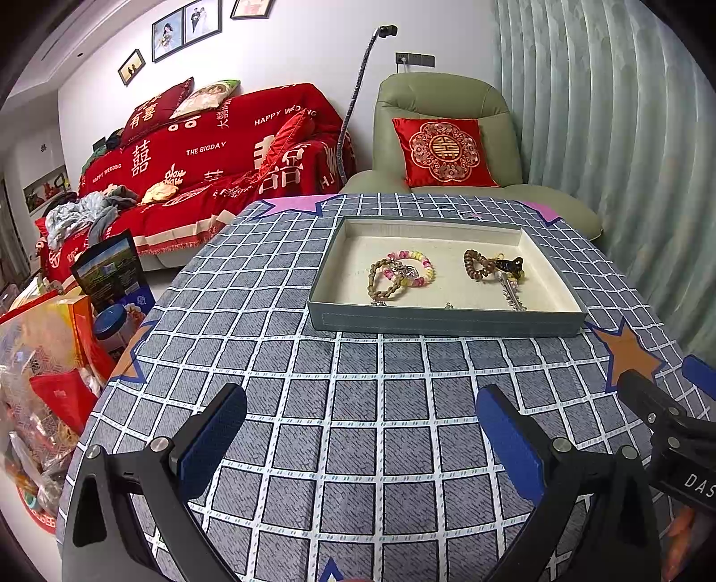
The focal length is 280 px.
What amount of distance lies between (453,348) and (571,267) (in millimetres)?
297

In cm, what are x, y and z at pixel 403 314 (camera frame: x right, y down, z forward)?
(3.7, 0.7, 24.2)

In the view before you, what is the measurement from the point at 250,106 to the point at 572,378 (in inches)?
73.50

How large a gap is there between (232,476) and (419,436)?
0.462 ft

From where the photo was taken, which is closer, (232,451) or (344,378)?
(232,451)

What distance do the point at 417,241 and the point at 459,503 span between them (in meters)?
0.346

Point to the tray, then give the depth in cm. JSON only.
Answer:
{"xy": [448, 320], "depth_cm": 24.1}

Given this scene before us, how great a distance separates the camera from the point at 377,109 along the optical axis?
3.788ft

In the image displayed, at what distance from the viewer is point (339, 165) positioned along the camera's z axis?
0.943 m

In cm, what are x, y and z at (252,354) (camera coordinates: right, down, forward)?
(-10.4, 4.6, 24.7)

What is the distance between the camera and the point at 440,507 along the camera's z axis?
138 millimetres

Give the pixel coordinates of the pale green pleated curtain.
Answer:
[604, 134]

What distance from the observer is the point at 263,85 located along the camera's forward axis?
131.7cm

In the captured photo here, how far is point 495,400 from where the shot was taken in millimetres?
91

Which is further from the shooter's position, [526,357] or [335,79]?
[335,79]

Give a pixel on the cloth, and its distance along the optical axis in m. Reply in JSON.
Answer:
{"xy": [358, 403], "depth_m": 0.205}

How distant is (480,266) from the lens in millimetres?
346

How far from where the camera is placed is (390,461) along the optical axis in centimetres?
16.7

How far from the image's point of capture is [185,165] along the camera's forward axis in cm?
136.1

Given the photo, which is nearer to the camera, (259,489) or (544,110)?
(259,489)
